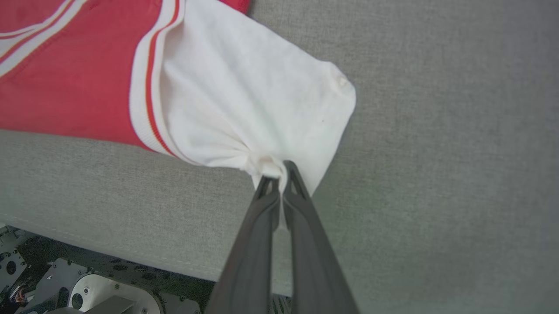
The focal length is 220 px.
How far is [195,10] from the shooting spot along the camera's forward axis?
14.3 centimetres

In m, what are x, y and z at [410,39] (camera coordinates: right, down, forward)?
(0.085, -0.074, 0.134)

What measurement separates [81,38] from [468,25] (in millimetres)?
272

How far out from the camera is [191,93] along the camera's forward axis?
0.14m

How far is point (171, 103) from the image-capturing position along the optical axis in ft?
0.45

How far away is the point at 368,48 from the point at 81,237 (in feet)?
0.81

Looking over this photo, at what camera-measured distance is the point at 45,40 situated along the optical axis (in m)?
0.15

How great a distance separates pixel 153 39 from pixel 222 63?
0.05 metres

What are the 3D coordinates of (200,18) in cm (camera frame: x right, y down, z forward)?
(-5.3, -9.2, 14.1)

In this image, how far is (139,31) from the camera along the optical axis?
0.14 m

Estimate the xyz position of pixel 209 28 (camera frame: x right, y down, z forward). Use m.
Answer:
(-0.046, -0.085, 0.140)

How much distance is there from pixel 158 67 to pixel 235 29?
0.06 meters

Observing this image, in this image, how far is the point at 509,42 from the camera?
131mm

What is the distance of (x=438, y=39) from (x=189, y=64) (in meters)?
0.16

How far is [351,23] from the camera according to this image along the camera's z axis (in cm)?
13.7

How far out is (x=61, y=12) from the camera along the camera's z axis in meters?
0.15

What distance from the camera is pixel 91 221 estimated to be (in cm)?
15.3
